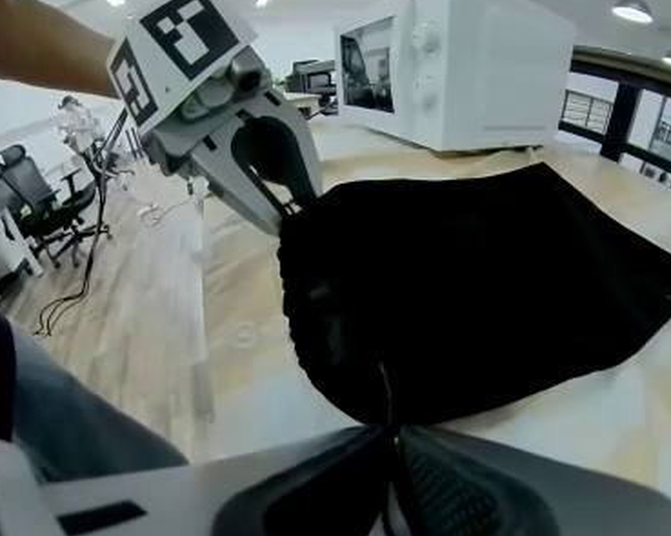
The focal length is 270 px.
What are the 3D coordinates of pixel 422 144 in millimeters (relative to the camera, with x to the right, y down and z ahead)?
(131, -199, 403)

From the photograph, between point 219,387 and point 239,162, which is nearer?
point 219,387

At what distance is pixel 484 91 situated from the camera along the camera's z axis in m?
0.324

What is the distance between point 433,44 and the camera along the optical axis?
294 millimetres

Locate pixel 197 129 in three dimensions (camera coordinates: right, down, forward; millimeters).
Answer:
(-102, -99, 187)

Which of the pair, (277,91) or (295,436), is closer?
(295,436)

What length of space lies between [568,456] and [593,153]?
724mm

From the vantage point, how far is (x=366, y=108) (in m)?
0.550

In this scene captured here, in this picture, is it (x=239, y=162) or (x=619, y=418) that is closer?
(x=619, y=418)

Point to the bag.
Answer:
(490, 287)

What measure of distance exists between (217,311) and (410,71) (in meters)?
0.406

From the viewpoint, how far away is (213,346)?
0.157m

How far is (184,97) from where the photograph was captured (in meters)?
0.158

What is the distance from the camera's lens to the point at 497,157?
384 millimetres

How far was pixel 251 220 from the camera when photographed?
0.724 feet

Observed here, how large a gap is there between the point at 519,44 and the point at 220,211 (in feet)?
1.549

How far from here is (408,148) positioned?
0.441 m

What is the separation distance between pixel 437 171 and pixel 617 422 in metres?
0.335
